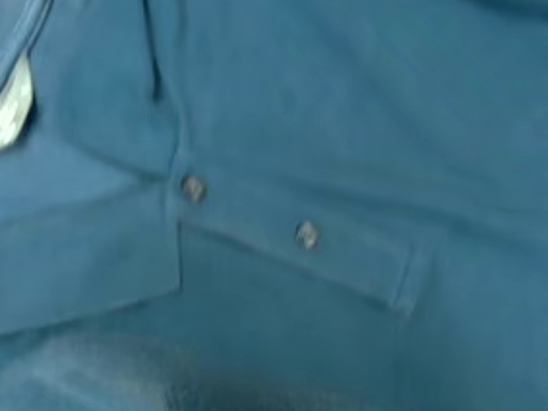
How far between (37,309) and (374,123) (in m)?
0.188

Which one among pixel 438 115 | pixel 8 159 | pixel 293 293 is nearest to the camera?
pixel 8 159

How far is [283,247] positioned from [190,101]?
8.2 centimetres

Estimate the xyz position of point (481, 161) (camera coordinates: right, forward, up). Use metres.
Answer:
(0.112, 0.345, 0.023)

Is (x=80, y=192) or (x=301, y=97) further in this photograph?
(x=301, y=97)

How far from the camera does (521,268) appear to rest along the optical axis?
34.3 centimetres

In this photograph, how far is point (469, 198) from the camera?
0.339 metres

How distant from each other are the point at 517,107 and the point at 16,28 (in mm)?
263

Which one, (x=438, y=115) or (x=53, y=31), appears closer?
(x=53, y=31)

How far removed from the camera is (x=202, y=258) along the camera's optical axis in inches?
11.59

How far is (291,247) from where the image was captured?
30.7cm

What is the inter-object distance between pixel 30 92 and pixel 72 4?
1.71 inches

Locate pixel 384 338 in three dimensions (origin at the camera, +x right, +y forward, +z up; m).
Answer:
(0.055, 0.314, -0.067)

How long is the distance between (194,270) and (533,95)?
21.7cm

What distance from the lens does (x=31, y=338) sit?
0.267 meters

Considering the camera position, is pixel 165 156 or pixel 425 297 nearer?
pixel 165 156

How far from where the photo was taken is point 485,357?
0.329m

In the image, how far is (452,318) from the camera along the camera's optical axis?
0.327m

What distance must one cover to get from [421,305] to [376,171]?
7.2 cm

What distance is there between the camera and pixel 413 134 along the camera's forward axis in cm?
33.5

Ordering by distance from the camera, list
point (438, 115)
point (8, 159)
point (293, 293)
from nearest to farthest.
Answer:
1. point (8, 159)
2. point (293, 293)
3. point (438, 115)

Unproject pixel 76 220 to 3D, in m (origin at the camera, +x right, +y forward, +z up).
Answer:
(-0.089, 0.281, -0.007)

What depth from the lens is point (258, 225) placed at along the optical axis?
0.997 ft
